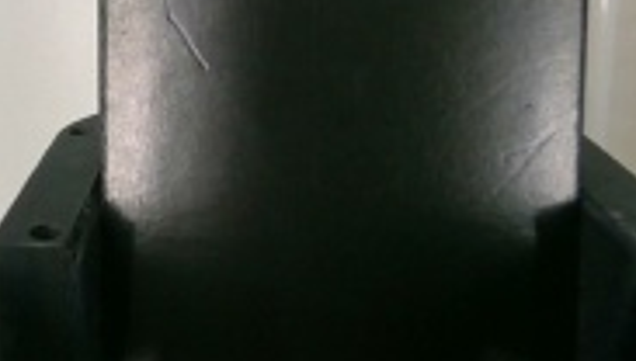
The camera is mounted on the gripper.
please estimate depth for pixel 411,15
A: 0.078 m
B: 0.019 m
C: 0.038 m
A
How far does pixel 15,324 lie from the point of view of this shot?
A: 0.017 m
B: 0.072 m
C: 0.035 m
B
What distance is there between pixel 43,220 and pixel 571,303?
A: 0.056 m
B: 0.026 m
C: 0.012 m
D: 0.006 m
A
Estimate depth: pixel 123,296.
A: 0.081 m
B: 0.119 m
A
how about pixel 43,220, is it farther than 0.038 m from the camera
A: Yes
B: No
A
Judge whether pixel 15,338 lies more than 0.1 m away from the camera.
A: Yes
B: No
B
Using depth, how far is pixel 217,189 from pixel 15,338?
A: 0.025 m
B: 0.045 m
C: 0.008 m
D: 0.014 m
A
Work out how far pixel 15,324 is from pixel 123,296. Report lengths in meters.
0.012 m
